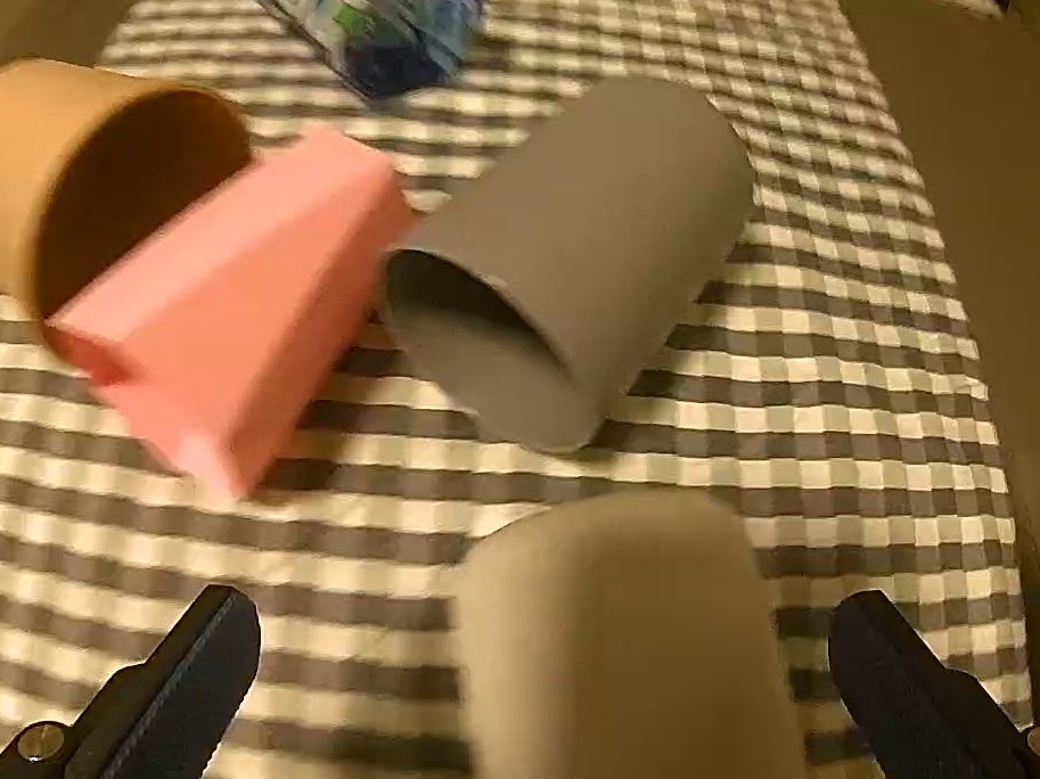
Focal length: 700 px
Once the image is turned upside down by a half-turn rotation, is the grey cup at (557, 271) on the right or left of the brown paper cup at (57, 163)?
Left
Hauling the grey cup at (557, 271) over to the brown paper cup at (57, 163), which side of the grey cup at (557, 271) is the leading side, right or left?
Left
